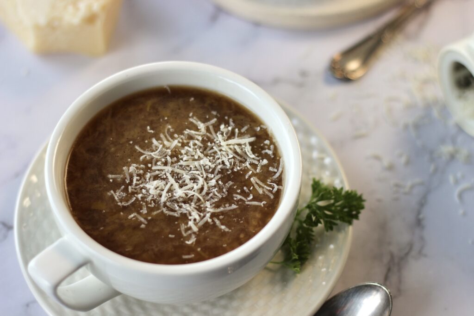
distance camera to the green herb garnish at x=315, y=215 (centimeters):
38.1
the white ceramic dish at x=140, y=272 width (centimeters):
10.8
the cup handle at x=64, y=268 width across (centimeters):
2.2
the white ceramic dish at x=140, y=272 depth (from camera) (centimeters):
32.1
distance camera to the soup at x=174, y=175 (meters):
0.358
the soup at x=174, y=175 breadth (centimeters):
10.0
